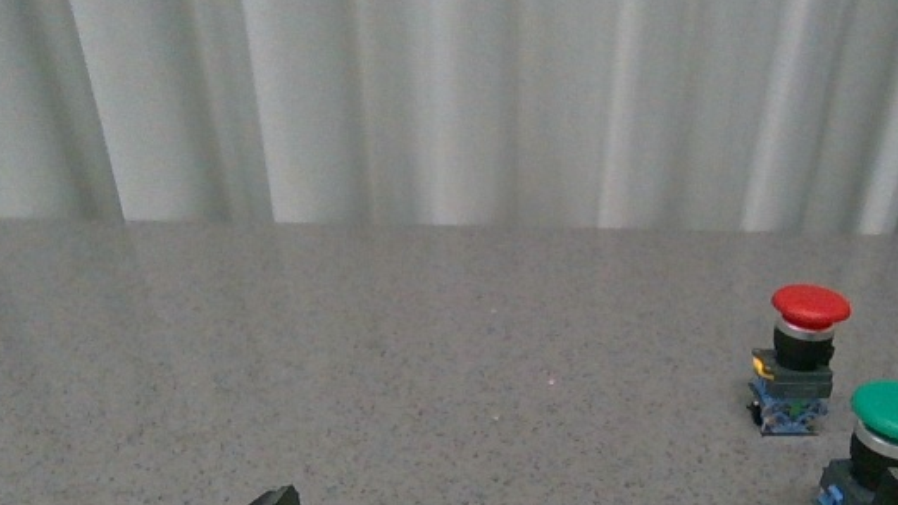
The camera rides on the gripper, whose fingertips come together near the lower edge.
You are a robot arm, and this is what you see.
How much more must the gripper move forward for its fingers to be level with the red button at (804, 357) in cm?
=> 22.8 cm.
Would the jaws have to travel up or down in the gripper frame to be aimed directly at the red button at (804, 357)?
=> Down.
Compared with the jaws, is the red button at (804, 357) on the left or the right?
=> Right.
